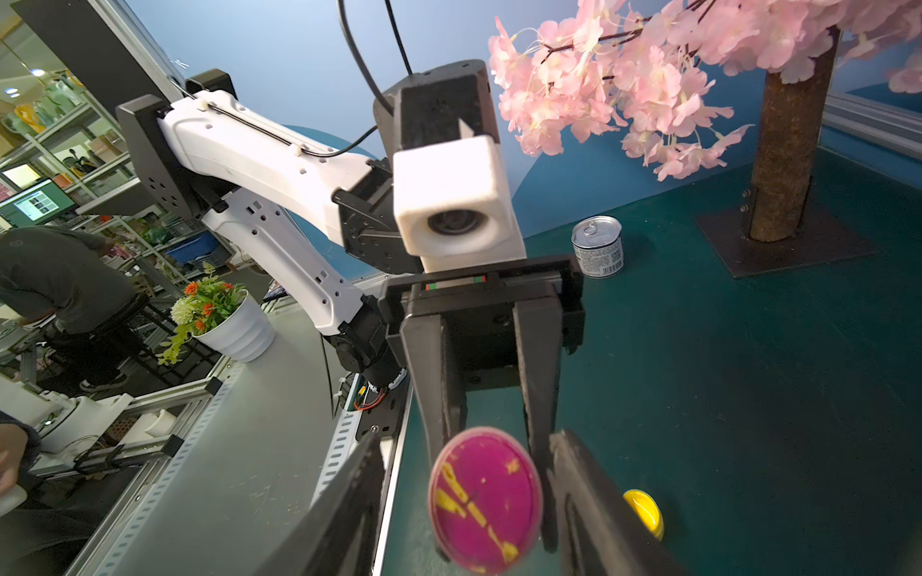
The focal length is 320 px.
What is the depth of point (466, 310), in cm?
15.1
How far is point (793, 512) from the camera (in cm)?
26.4
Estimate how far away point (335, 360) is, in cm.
64.3
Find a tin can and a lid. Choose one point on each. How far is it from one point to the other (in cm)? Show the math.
Tin can: pixel (597, 233), depth ≈ 51.7 cm
Lid: pixel (484, 485), depth ≈ 8.9 cm
Gap across the image ≈ 23.7 cm
Depth gap = 51.7 - 8.9 = 42.8 cm
Total distance = √(gap across the image² + depth gap²) = √(23.7² + 42.8²) = 48.9 cm
